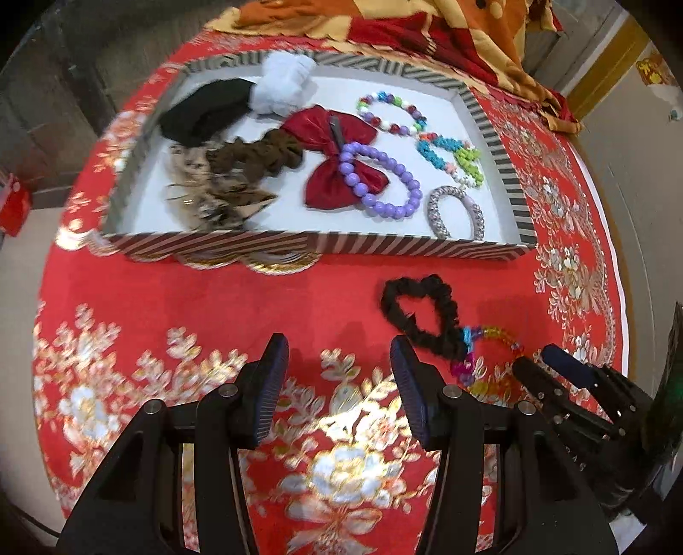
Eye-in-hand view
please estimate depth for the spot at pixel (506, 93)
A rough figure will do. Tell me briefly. Measured from the camera, the spot at pixel (506, 93) is 32 centimeters away.
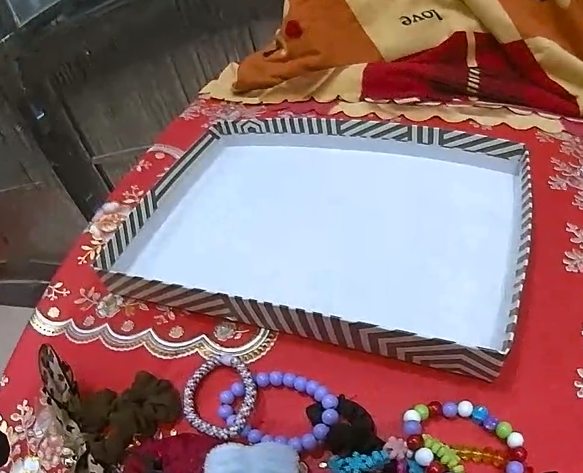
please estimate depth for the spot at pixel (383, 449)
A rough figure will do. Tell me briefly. Measured from the camera, the spot at pixel (383, 449) is 19 centimeters away.
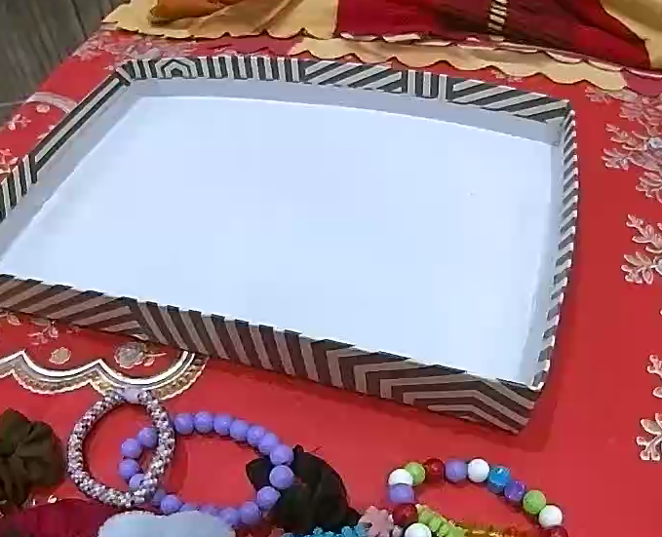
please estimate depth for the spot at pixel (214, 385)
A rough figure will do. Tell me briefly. Measured from the camera, the spot at pixel (214, 385) is 27 centimeters away.
